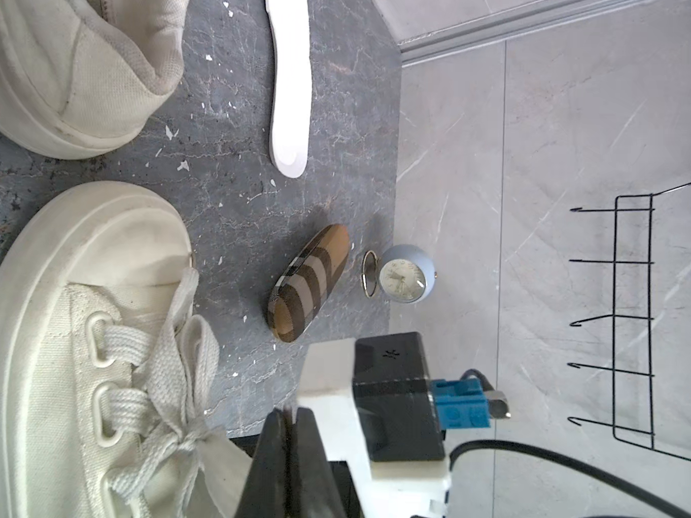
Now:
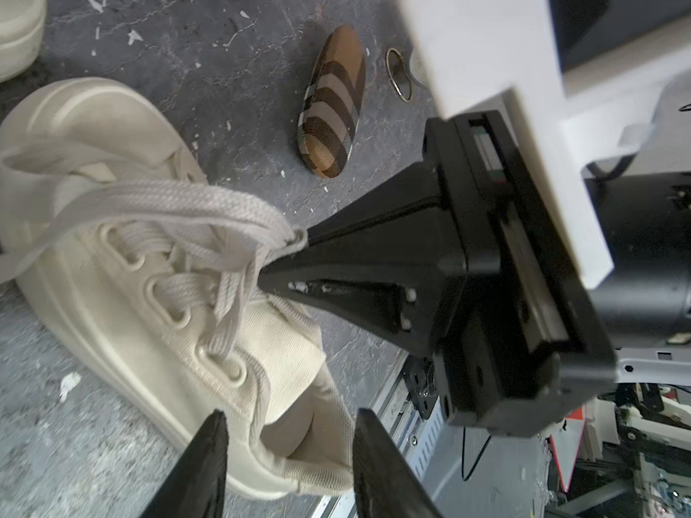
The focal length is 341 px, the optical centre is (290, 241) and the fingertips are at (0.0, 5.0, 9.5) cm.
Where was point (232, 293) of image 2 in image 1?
[165, 444]
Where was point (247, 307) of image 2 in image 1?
[169, 461]
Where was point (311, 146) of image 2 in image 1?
[278, 309]
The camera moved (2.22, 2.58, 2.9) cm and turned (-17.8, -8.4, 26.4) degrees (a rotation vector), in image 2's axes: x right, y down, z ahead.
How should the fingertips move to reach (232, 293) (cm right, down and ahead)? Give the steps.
Same point in image 1: (165, 444)
Lens distortion: small, but non-square pixels can throw off triangulation
Estimated depth ≈ 13.4 cm
Right of the camera = (x - centre x) · depth / focal length = (232 - 290) · 13.4 / 341 = -2.3 cm
Down from the camera = (y - centre y) · depth / focal length = (293 - 241) · 13.4 / 341 = 2.0 cm
From the fingertips = (right, down, depth) - fingertips = (-2.3, 2.0, 13.4) - (0.0, 5.0, 9.5) = (-2.3, -3.0, 3.9) cm
Would the fingertips close on that exact spot? no
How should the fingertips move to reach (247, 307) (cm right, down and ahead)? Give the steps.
Same point in image 1: (169, 461)
Lens distortion: small, but non-square pixels can throw off triangulation
Estimated depth ≈ 14.9 cm
Right of the camera ≈ -1.9 cm
Down from the camera ≈ 2.7 cm
From the fingertips = (right, down, depth) - fingertips = (-1.9, 2.7, 14.9) - (0.0, 5.0, 9.5) = (-1.9, -2.3, 5.4) cm
Would the fingertips close on that exact spot? no
